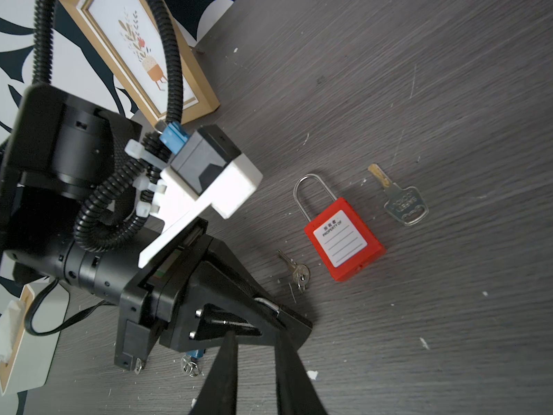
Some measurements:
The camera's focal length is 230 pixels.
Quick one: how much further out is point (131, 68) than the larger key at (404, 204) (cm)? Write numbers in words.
sixteen centimetres

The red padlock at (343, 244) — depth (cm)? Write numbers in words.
seventeen centimetres

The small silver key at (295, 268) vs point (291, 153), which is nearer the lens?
the small silver key at (295, 268)

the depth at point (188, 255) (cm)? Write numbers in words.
sixteen centimetres

